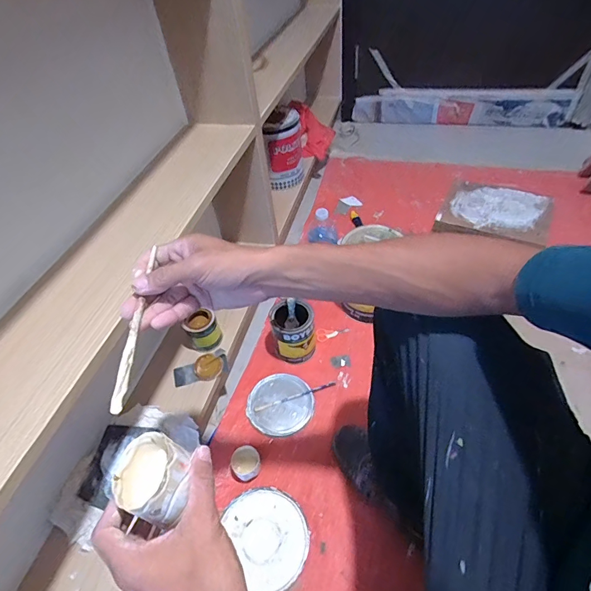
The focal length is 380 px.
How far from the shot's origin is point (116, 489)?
33.2 cm

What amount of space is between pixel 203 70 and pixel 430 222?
86.6 cm

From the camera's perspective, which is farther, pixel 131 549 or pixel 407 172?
pixel 407 172

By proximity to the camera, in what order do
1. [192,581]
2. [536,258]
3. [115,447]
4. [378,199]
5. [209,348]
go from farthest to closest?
[378,199] > [209,348] > [115,447] > [536,258] > [192,581]

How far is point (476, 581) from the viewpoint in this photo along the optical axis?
33.6 centimetres

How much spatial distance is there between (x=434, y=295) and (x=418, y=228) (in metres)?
1.00

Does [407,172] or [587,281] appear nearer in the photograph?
[587,281]

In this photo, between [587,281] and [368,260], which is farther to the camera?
[368,260]

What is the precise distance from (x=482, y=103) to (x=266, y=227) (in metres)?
1.33

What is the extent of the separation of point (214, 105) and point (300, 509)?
2.773ft

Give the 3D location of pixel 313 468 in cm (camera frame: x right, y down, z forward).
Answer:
(3.6, 34.7, 77.4)

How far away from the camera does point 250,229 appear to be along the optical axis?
1082 millimetres

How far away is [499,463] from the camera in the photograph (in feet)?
1.20

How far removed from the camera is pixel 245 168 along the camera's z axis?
3.031 ft

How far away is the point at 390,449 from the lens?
0.63 meters

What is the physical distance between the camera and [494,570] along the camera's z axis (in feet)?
1.12

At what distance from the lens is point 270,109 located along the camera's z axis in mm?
1060

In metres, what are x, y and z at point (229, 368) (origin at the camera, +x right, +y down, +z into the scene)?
(-0.144, 0.159, 0.838)

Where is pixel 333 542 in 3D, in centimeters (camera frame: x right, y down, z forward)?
(6.8, 44.4, 69.0)

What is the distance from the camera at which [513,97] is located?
5.343 ft

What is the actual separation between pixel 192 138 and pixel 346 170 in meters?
0.79

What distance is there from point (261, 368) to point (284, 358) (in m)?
0.06

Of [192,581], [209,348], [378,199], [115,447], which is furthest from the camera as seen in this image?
[378,199]
